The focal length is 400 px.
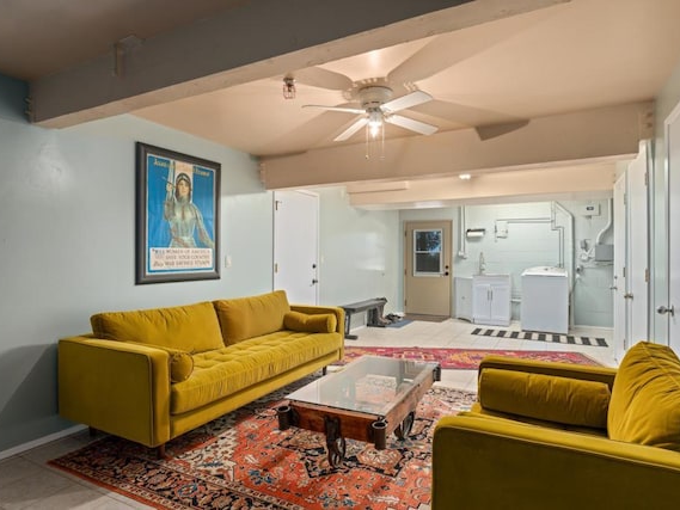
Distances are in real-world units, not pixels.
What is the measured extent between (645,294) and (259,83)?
124 inches

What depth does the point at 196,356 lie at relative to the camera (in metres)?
3.07

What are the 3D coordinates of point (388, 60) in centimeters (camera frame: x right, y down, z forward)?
(28, -109, 225)

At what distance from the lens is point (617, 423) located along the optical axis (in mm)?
1546

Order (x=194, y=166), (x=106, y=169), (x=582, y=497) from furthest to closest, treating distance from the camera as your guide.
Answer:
(x=194, y=166) > (x=106, y=169) > (x=582, y=497)

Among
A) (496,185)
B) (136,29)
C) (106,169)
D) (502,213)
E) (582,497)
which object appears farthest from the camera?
(502,213)

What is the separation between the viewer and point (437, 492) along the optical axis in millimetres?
1325

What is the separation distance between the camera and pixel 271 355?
312 centimetres

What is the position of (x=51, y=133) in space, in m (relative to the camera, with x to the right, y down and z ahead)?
(-1.93, -0.82, 2.72)

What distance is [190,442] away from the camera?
2624 millimetres

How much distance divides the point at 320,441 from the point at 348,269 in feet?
13.6

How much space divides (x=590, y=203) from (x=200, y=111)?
646cm

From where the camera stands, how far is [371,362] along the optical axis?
3.33m

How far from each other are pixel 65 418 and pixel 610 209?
7518 millimetres

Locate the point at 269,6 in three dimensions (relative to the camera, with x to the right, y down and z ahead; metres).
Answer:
(-0.29, -1.04, 1.68)

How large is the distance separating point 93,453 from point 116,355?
67 cm

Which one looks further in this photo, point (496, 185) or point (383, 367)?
point (496, 185)

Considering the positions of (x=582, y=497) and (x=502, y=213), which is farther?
(x=502, y=213)

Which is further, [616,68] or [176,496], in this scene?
[616,68]

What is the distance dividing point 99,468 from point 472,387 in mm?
2924

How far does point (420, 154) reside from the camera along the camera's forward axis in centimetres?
377

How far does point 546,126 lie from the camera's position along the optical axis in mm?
3251

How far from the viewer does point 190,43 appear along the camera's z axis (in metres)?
1.91
